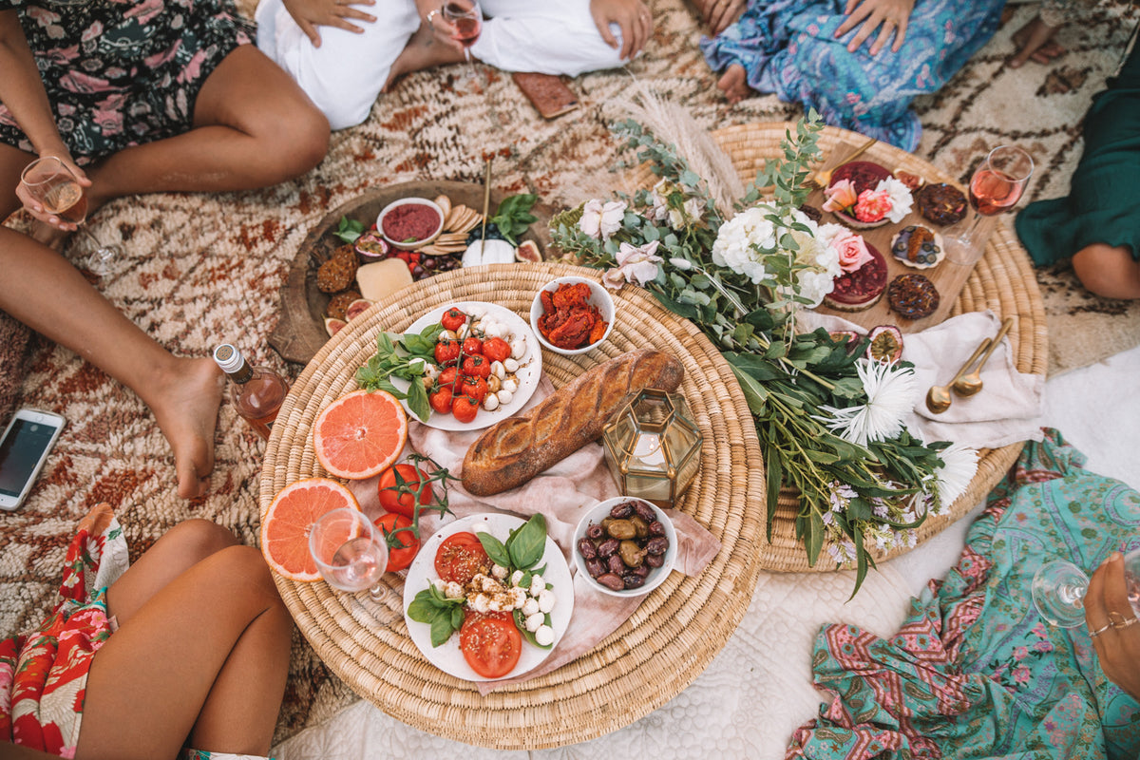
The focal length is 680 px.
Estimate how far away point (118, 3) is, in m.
1.13
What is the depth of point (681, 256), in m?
0.95
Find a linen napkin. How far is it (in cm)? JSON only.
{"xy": [562, 524], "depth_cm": 78.1}
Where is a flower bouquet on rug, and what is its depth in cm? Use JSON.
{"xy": [763, 341], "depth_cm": 92.2}
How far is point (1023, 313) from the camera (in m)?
1.08
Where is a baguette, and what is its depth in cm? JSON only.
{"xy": [563, 422], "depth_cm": 80.5}
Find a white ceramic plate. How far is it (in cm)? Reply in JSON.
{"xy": [451, 645], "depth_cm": 72.9}
